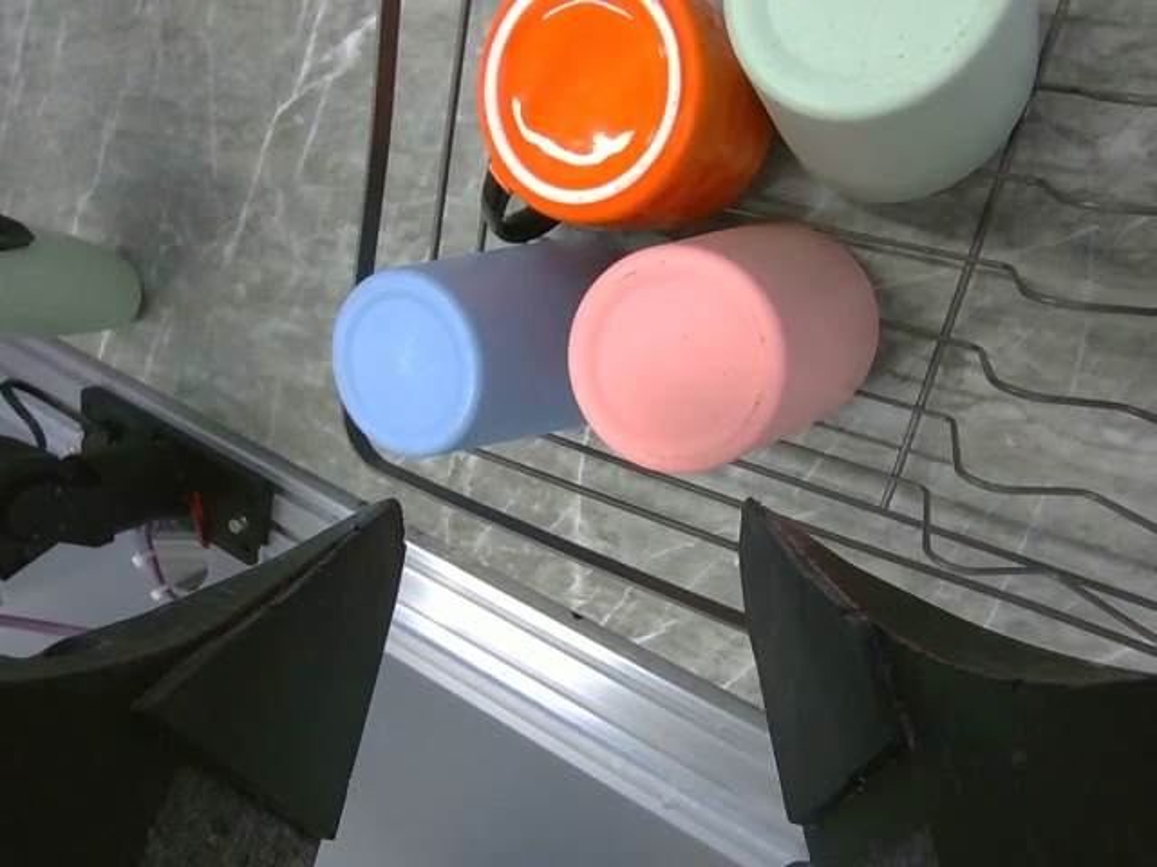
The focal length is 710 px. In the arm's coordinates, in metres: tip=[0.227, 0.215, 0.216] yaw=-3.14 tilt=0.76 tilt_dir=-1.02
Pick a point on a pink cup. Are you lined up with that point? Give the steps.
Pink cup: pixel (716, 342)
Going straight down, the gripper lands at: (656, 458)
Offset right in the image: about 0.015 m
Offset up in the image: about 0.032 m
Image right, in the arm's axes = (cos(yaw), sin(yaw)) = (cos(-3.14), sin(-3.14)) = (-1.000, -0.002)
Image up, in the arm's axes = (-sin(yaw), cos(yaw)) = (0.002, -1.000)
Move = offset right * image right + offset up * image up = 0.015 * (-1.000, -0.002) + 0.032 * (0.002, -1.000) = (-0.015, -0.032) m
Target = tip + move = (0.227, 0.215) + (-0.015, -0.032) = (0.212, 0.183) m
Length of the move = sqrt((-0.015)^2 + (-0.032)^2) = 0.035 m
Lined up (within 0.02 m)? 0.035 >= 0.02, so no
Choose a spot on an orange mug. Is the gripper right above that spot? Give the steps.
Orange mug: pixel (624, 118)
Going straight down, the gripper lands at: (656, 458)
Offset right in the image: about -0.031 m
Offset up in the image: about 0.095 m
Image right, in the arm's axes = (cos(yaw), sin(yaw)) = (cos(-3.14), sin(-3.14)) = (-1.000, -0.002)
Image up, in the arm's axes = (-sin(yaw), cos(yaw)) = (0.002, -1.000)
Move = offset right * image right + offset up * image up = -0.031 * (-1.000, -0.002) + 0.095 * (0.002, -1.000) = (0.031, -0.095) m
Target = tip + move = (0.227, 0.215) + (0.031, -0.095) = (0.258, 0.120) m
Length of the move = sqrt(0.031^2 + (-0.095)^2) = 0.100 m
Lined up (within 0.02 m)? 0.100 >= 0.02, so no
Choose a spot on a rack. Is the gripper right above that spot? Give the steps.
Rack: pixel (986, 477)
Going straight down, the gripper lands at: (656, 458)
Offset right in the image: about 0.087 m
Offset up in the image: about -0.039 m
Image right, in the arm's axes = (cos(yaw), sin(yaw)) = (cos(-3.14), sin(-3.14)) = (-1.000, -0.002)
Image up, in the arm's axes = (-sin(yaw), cos(yaw)) = (0.002, -1.000)
Move = offset right * image right + offset up * image up = 0.087 * (-1.000, -0.002) + (-0.039) * (0.002, -1.000) = (-0.087, 0.039) m
Target = tip + move = (0.227, 0.215) + (-0.087, 0.039) = (0.140, 0.254) m
Length of the move = sqrt((-0.087)^2 + 0.039^2) = 0.095 m
Lined up (within 0.02 m)? 0.095 >= 0.02, so no
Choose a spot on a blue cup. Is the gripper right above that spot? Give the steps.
Blue cup: pixel (447, 344)
Going straight down, the gripper lands at: (656, 458)
Offset right in the image: about -0.067 m
Offset up in the image: about 0.028 m
Image right, in the arm's axes = (cos(yaw), sin(yaw)) = (cos(-3.14), sin(-3.14)) = (-1.000, -0.002)
Image up, in the arm's axes = (-sin(yaw), cos(yaw)) = (0.002, -1.000)
Move = offset right * image right + offset up * image up = -0.067 * (-1.000, -0.002) + 0.028 * (0.002, -1.000) = (0.067, -0.028) m
Target = tip + move = (0.227, 0.215) + (0.067, -0.028) = (0.294, 0.187) m
Length of the move = sqrt(0.067^2 + (-0.028)^2) = 0.073 m
Lined up (within 0.02 m)? 0.073 >= 0.02, so no
